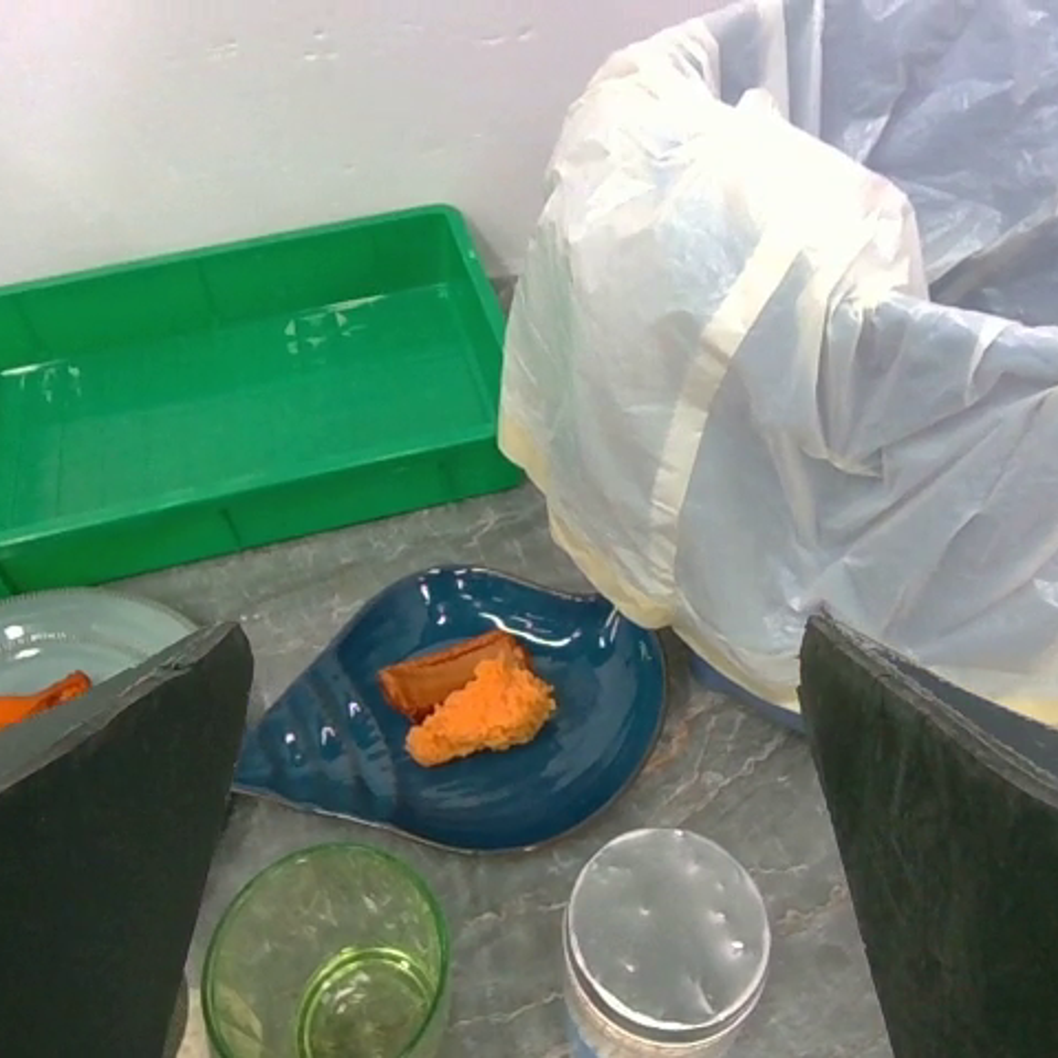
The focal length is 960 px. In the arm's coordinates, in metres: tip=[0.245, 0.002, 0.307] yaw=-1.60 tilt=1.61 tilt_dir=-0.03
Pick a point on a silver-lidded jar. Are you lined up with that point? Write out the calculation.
Silver-lidded jar: at (666, 913)
Spot straight below the gripper: (555, 964)
Gap right in the picture ≈ 0.032 m
Gap up in the picture ≈ 0.010 m
Picture right, in the arm's axes = (cos(yaw), sin(yaw)) = (cos(-1.60), sin(-1.60)) = (-0.029, -1.000)
Picture up, in the arm's axes = (-sin(yaw), cos(yaw)) = (1.000, -0.029)
Move = gap right · picture right + gap up · picture up = 0.032 · (-0.029, -1.000) + 0.010 · (1.000, -0.029) = (0.009, -0.032) m
New position = tip + move = (0.245, 0.002) + (0.009, -0.032) = (0.254, -0.030) m
Distance to move = √(0.009² + (-0.032)²) = 0.033 m
Lined up (within 0.02 m)? 0.033 ≥ 0.02, so no
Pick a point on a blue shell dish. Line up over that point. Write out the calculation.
Blue shell dish: at (497, 803)
Spot straight below the gripper: (555, 964)
Gap right in the picture ≈ -0.029 m
Gap up in the picture ≈ 0.109 m
Picture right, in the arm's axes = (cos(yaw), sin(yaw)) = (cos(-1.60), sin(-1.60)) = (-0.029, -1.000)
Picture up, in the arm's axes = (-sin(yaw), cos(yaw)) = (1.000, -0.029)
Move = gap right · picture right + gap up · picture up = -0.029 · (-0.029, -1.000) + 0.109 · (1.000, -0.029) = (0.110, 0.026) m
New position = tip + move = (0.245, 0.002) + (0.110, 0.026) = (0.355, 0.028) m
Distance to move = √(0.110² + 0.026²) = 0.113 m
Lined up before the move (within 0.02 m)? 0.113 ≥ 0.02, so no
